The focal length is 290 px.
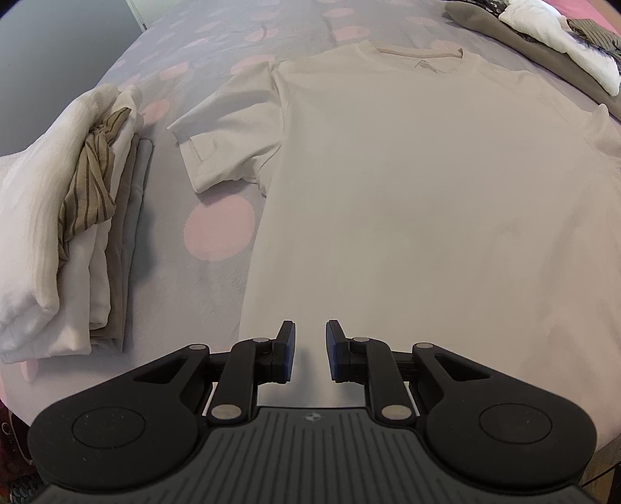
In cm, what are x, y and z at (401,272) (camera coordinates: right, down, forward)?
(6.5, 1.0, 20.7)

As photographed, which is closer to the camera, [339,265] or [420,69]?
[339,265]

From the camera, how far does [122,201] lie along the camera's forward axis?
26.1 centimetres

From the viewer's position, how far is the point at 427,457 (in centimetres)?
4.4

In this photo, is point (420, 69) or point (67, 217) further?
point (420, 69)

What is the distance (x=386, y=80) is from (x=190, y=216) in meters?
0.289

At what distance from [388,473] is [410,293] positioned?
16.9 cm

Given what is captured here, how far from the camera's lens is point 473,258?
0.665ft

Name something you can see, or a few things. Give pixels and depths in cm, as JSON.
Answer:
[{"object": "cream T-shirt", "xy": [408, 186], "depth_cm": 23.5}, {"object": "bed", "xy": [217, 279], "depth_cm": 23.9}]

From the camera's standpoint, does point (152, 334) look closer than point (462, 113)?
Yes

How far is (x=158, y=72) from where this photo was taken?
17.58 inches

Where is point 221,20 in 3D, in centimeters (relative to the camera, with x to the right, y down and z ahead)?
(-24.9, -64.8, 55.3)

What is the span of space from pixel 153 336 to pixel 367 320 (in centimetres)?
18.9

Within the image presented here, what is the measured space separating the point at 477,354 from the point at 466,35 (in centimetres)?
58.7

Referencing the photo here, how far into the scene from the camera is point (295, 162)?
0.822 feet

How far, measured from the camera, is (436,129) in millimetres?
262

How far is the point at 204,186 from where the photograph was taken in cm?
25.2

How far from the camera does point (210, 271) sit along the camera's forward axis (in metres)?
0.243
